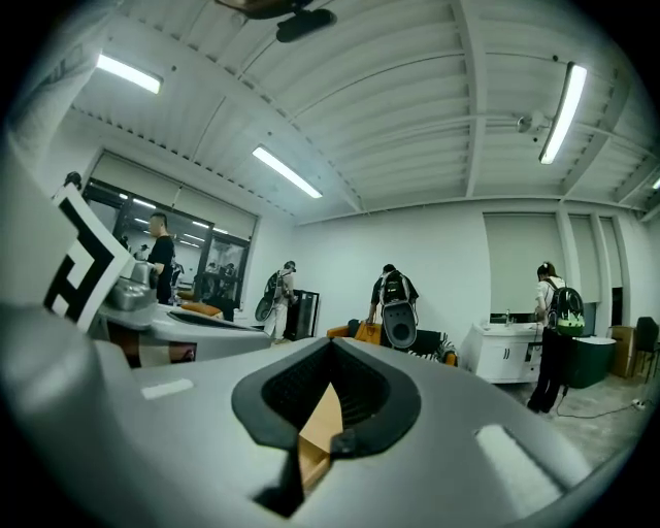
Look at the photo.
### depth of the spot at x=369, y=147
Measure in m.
1.576 m.

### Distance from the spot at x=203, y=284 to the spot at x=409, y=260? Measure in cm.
367.8 cm.

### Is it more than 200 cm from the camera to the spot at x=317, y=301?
Yes.

